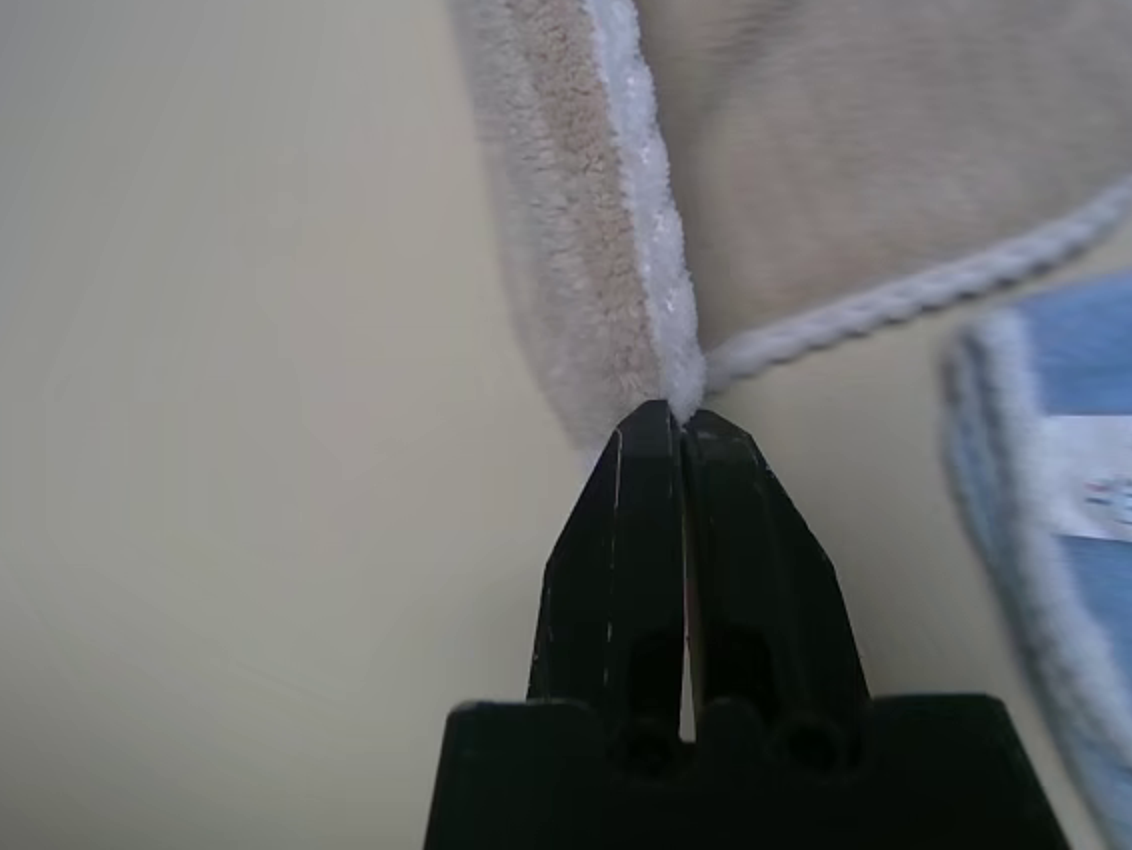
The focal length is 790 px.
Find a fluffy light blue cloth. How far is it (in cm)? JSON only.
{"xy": [1129, 629], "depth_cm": 15.5}
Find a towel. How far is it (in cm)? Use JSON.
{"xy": [787, 121], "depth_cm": 19.1}
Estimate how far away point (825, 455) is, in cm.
18.9
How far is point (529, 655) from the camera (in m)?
0.18
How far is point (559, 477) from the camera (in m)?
0.18
